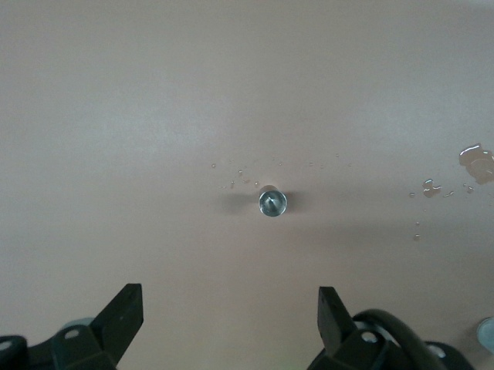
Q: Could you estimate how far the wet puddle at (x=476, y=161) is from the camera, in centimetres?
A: 61.5 centimetres.
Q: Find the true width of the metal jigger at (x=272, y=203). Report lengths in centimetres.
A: 5.6 centimetres.
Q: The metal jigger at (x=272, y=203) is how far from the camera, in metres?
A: 0.592 metres.
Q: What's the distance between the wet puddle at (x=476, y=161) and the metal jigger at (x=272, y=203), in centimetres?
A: 43.6 centimetres.
